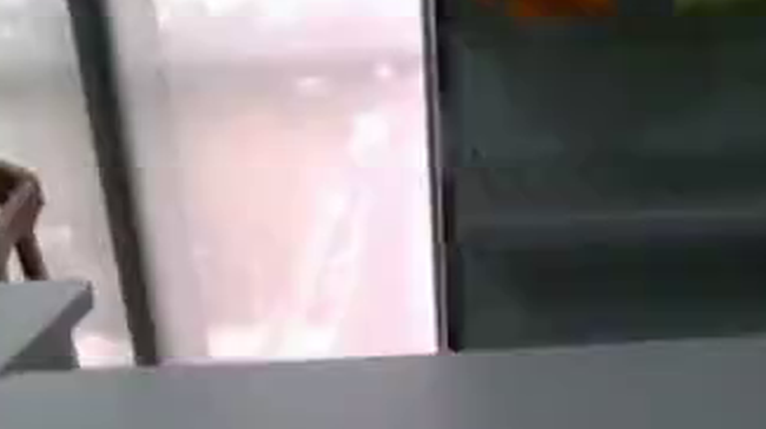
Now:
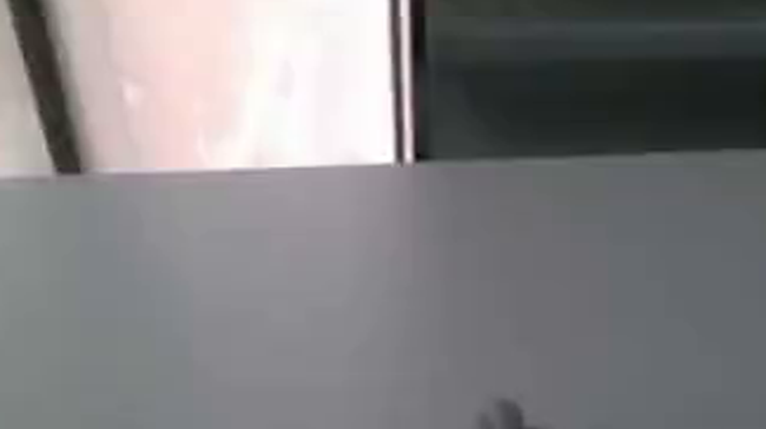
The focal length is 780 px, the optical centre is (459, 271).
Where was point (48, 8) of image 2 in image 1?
[137, 198]
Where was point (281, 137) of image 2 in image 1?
[335, 306]
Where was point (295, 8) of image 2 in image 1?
[350, 193]
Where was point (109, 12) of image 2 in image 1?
[188, 201]
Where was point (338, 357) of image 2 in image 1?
out of view
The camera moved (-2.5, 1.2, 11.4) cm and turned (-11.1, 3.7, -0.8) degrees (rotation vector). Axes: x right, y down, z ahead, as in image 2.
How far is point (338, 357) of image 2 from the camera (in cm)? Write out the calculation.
In image 1: out of view, so can't triangulate
Estimated depth ≈ 30.5 cm
